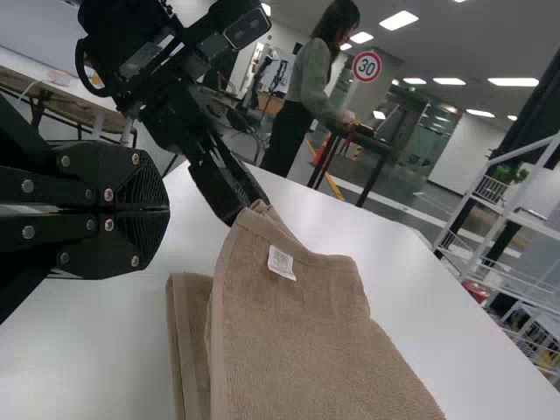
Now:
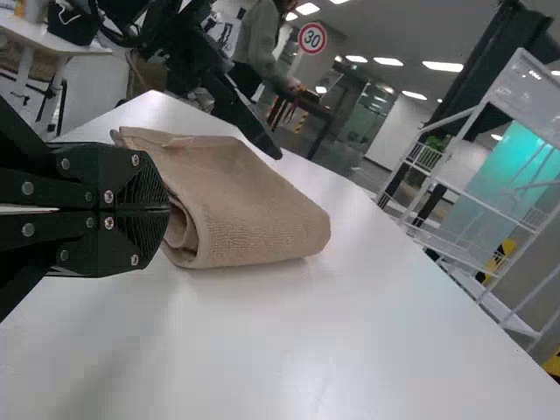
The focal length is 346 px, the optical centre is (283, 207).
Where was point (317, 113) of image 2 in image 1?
[371, 147]
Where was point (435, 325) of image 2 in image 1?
out of view
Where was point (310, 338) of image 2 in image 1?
out of view
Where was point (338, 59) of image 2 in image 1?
[395, 82]
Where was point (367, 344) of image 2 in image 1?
out of view
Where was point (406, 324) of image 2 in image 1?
out of view
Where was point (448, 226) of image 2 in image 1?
[528, 260]
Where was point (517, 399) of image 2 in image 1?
out of view
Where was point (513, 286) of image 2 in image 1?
out of view
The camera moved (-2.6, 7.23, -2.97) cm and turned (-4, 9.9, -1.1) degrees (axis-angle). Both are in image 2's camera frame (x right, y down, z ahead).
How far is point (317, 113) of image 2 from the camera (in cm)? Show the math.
Same point in image 1: (371, 147)
Lens distortion: small
Without the rotation = (371, 147) rotated by (4, -9.9, 1.1) degrees = (312, 125)
Shift in y = 125 - 113 = 12 px
Pixels from centre = 125 - 207 = -82 px
Depth = (focal length × move down - pixels from centre × move ahead) / shift = (346 × 7.23 - (-82) × (-2.97)) / 12 = (2501.58 - 243.54) / 12 = 2258.04 / 12 = 188.2 cm
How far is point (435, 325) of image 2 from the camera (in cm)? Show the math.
Same point in image 1: out of view, so can't triangulate
Depth by eye ≈ 37.9 cm
